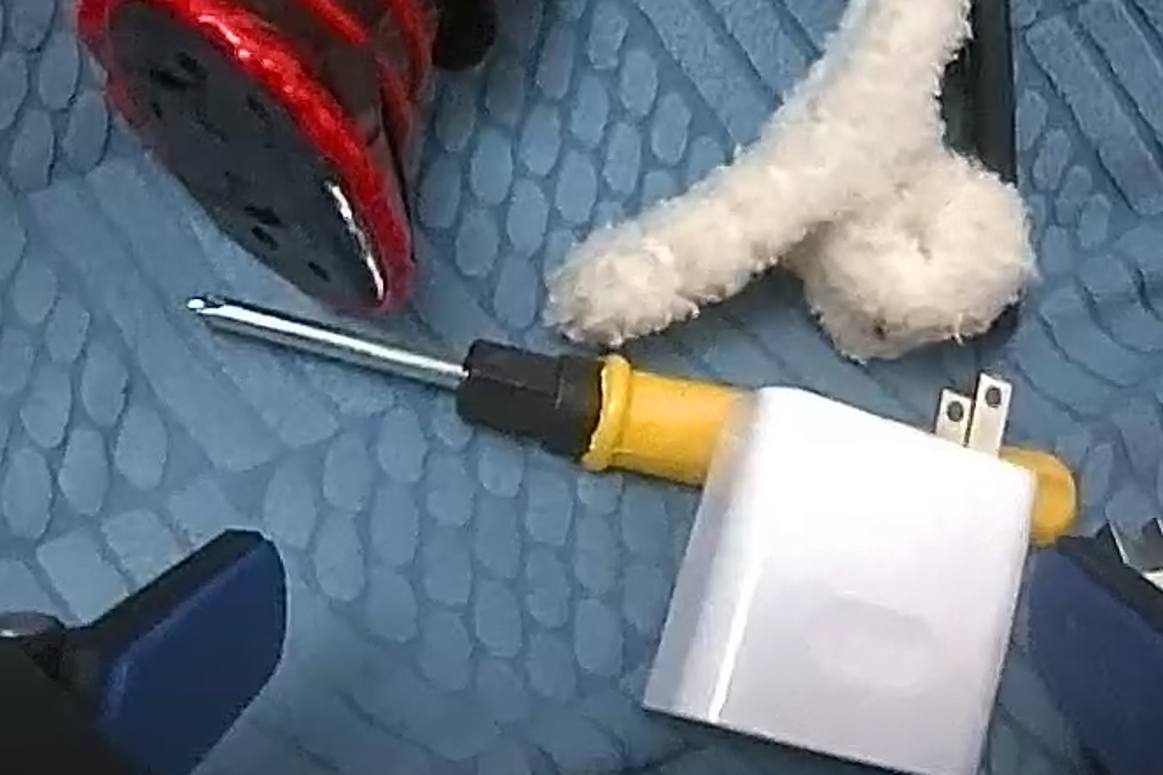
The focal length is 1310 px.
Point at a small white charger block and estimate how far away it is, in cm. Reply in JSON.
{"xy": [852, 567], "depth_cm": 19.2}
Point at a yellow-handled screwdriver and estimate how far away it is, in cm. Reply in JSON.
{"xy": [590, 408], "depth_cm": 22.0}
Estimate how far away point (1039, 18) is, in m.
0.279
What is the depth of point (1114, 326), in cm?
29.0
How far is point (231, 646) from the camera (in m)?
0.125
